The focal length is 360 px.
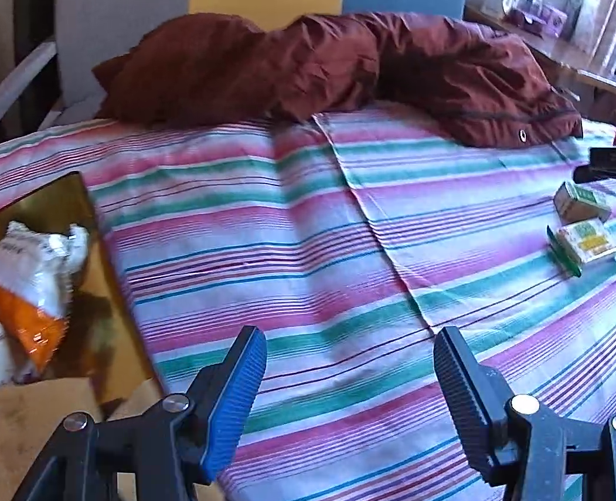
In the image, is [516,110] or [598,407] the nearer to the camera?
[598,407]

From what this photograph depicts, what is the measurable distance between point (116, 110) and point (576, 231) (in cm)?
52.8

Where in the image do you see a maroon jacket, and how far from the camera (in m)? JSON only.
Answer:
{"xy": [334, 68], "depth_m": 0.335}

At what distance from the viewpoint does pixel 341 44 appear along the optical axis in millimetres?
320

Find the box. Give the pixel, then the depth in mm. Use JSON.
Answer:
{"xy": [584, 203], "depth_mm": 316}

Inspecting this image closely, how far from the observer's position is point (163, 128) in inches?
14.01

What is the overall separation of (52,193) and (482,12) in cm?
133.9

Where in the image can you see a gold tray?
[115,297]

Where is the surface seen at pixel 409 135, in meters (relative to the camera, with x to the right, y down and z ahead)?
(0.116, -0.133, 0.388)

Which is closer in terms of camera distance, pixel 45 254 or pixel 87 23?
pixel 45 254

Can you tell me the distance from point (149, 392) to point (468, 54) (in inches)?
19.45

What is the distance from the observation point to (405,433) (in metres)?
0.188

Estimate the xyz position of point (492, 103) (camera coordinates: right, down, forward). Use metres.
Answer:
(0.231, -0.188, 0.389)

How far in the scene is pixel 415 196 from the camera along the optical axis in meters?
0.323

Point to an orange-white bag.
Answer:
(30, 285)

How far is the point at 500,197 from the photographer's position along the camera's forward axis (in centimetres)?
34.1

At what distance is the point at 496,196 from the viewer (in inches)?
13.37

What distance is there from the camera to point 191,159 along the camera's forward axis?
0.328m

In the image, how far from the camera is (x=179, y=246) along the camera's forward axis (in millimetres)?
263

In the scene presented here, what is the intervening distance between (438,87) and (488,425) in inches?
16.84

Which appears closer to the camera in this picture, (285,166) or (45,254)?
(45,254)
